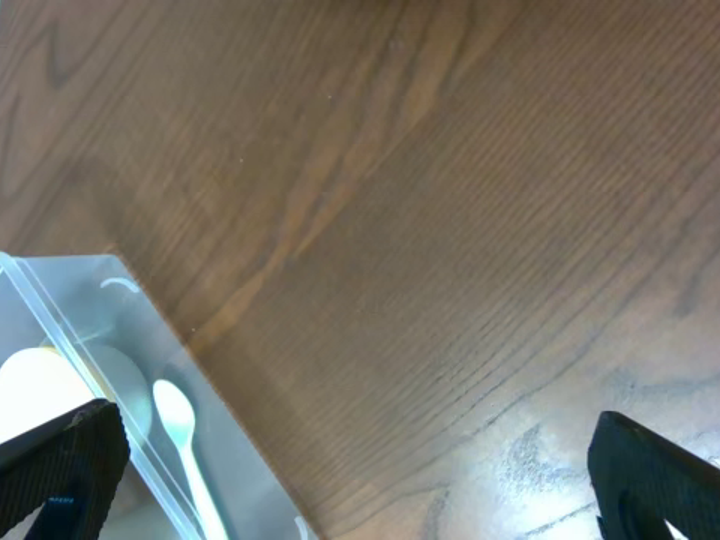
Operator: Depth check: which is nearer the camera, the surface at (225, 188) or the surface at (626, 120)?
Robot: The surface at (626, 120)
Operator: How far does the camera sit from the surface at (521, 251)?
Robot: 283 mm
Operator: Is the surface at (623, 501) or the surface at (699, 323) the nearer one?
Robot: The surface at (623, 501)
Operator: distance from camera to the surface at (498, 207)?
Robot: 284 mm
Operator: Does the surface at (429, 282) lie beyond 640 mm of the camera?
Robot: No
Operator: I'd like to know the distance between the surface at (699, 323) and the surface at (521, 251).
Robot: 97 mm
